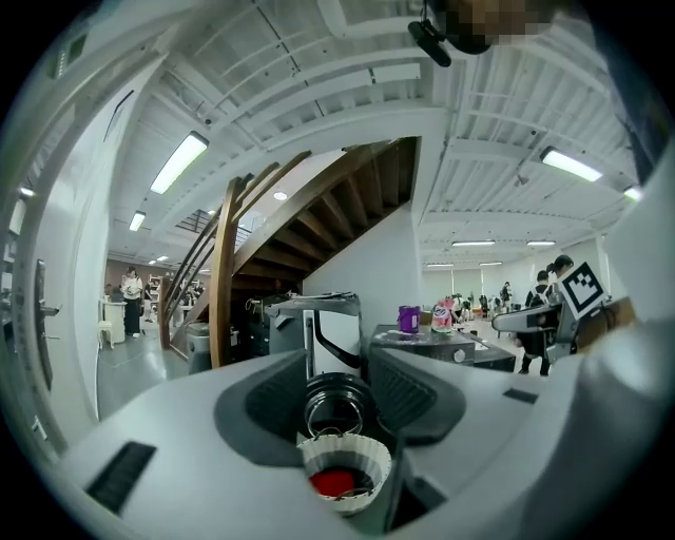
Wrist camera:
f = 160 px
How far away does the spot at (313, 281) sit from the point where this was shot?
245.4 centimetres
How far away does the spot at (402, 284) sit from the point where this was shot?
208.9 centimetres
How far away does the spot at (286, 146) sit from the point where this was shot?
111.5 centimetres
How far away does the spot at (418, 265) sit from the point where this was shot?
208.9 centimetres
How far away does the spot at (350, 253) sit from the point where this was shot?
232.8 centimetres
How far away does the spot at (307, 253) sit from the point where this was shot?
191.5 centimetres
